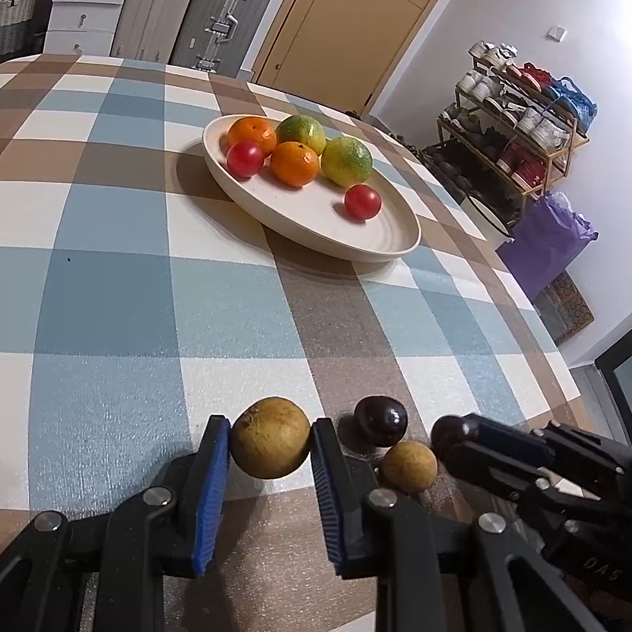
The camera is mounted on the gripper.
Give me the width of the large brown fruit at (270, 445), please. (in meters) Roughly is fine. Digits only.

0.03

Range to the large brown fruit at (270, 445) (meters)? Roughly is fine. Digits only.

0.11

